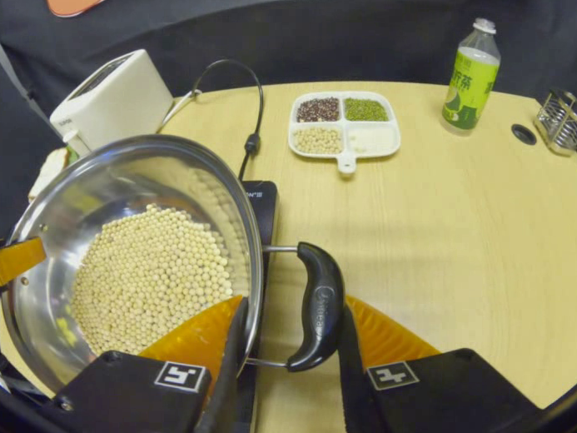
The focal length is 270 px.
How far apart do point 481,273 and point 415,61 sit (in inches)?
20.75

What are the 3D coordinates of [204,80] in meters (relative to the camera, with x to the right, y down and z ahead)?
(-0.191, -0.345, 0.510)

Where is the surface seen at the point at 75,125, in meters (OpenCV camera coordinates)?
(-0.315, -0.144, 0.279)

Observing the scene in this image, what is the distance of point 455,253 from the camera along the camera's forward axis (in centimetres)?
26.1

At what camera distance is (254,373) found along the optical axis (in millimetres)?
188

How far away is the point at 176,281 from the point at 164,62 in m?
0.572

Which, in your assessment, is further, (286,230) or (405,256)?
(286,230)

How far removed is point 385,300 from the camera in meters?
0.251

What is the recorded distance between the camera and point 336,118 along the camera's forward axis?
14.87 inches

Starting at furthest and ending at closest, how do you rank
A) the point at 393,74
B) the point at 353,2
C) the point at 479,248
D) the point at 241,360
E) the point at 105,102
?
1. the point at 393,74
2. the point at 353,2
3. the point at 105,102
4. the point at 479,248
5. the point at 241,360

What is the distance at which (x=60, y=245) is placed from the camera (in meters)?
0.207

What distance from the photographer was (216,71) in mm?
490

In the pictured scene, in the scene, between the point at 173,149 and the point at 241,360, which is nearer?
the point at 241,360

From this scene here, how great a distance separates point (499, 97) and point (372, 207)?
0.452 meters

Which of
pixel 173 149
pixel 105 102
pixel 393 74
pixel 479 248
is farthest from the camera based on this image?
pixel 393 74

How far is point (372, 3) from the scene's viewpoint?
34.8 centimetres

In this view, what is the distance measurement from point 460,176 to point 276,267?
0.280m

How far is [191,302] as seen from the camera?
0.190 m

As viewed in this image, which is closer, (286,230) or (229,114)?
(286,230)

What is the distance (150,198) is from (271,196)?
121 mm

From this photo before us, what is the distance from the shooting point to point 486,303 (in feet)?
0.728

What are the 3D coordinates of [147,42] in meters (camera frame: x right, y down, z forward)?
(-0.320, -0.437, 0.416)

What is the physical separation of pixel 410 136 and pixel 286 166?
0.197 m
